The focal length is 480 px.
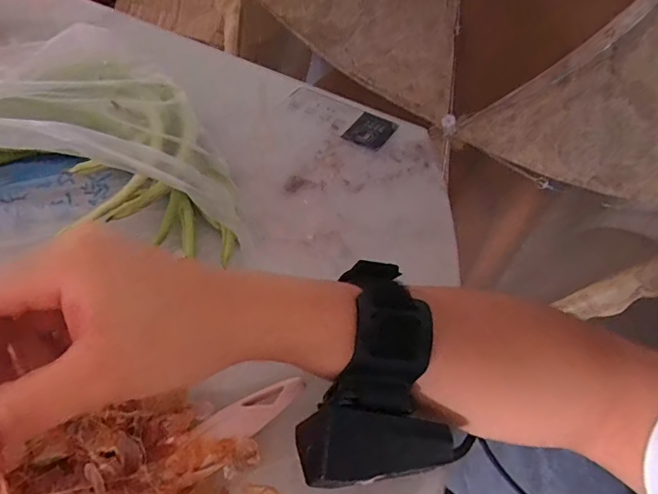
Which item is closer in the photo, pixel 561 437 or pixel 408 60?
pixel 561 437

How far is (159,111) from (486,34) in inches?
37.31

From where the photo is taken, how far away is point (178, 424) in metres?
0.234

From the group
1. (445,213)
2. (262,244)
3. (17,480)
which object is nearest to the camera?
(17,480)

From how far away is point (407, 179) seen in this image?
1.326 ft

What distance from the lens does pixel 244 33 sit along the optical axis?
3.072ft

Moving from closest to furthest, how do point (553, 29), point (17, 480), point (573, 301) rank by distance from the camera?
point (17, 480), point (573, 301), point (553, 29)

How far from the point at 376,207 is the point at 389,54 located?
0.646 m

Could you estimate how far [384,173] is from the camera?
16.03 inches

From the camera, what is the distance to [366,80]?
36.54 inches

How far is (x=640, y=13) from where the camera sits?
74.4cm

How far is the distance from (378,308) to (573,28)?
0.859 m

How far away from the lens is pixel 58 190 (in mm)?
344

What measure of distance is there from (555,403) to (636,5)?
0.742 m

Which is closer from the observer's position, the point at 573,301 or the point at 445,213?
the point at 445,213

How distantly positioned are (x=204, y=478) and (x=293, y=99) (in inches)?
13.83

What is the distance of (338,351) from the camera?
0.701 feet

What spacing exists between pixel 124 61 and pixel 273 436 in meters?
0.302

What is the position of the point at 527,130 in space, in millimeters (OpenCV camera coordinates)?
(324, -193, 821)

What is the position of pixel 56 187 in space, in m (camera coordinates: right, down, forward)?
(-0.206, -0.045, 0.347)

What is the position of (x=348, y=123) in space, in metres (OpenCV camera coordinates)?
(0.017, -0.113, 0.444)

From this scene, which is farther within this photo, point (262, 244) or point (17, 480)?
point (262, 244)

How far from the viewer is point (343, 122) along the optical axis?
0.445 m
